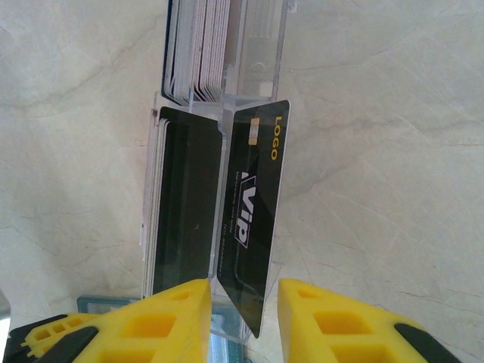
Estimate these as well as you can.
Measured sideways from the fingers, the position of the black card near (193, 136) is 2.3 cm to the left.
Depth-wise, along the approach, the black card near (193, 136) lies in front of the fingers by 7.0 cm.
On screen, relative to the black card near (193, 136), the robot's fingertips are lower.
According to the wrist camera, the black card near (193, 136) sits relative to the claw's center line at 2.9 cm up.
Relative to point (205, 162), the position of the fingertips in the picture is lower.
